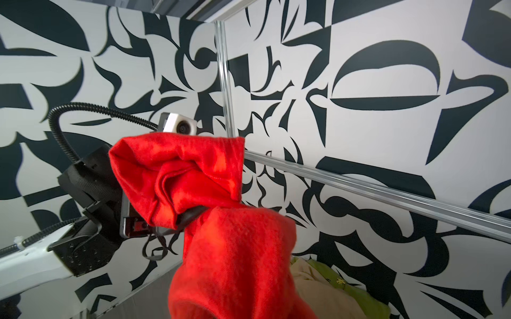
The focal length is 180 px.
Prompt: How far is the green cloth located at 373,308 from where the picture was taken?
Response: 524 millimetres.

